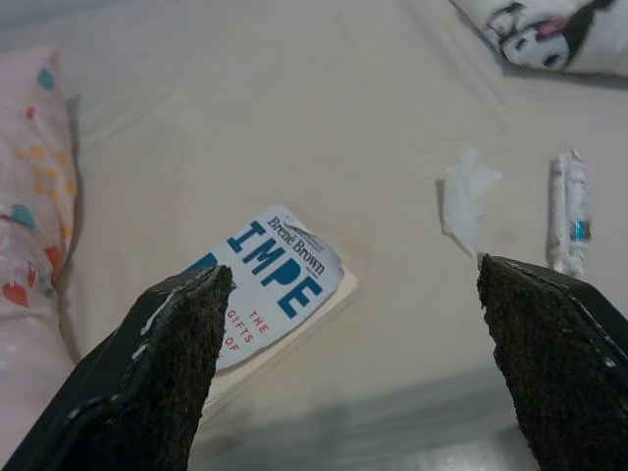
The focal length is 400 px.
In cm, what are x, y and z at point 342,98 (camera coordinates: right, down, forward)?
(3.3, -19.3, 55.0)

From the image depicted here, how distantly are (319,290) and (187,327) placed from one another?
0.296 m

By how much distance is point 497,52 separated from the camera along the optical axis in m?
0.550

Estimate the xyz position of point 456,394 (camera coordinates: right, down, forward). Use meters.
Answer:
(0.123, 0.139, 0.360)

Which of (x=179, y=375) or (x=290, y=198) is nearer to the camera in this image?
(x=179, y=375)

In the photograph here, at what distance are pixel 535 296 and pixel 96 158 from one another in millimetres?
598

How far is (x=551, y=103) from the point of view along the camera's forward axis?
48.6 centimetres

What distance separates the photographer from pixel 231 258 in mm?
422

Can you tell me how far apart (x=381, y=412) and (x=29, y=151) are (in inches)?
17.93

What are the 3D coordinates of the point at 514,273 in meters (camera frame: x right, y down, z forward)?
(0.044, 0.008, 0.089)

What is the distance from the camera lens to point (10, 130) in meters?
0.434

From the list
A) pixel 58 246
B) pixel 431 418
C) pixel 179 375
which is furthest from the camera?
pixel 58 246

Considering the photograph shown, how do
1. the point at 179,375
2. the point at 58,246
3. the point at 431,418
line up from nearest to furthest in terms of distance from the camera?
the point at 179,375 < the point at 431,418 < the point at 58,246

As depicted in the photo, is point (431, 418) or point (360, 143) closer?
point (431, 418)

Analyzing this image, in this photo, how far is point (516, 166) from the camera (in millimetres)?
446

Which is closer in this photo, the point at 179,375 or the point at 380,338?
the point at 179,375

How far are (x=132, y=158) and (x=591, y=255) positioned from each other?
0.548m

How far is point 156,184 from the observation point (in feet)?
1.657

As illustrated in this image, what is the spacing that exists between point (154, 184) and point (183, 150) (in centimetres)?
6.2

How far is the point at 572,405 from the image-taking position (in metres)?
0.068

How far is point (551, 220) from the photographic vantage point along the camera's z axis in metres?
0.405

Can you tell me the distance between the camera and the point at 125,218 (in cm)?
48.3

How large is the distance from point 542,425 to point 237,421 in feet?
1.082
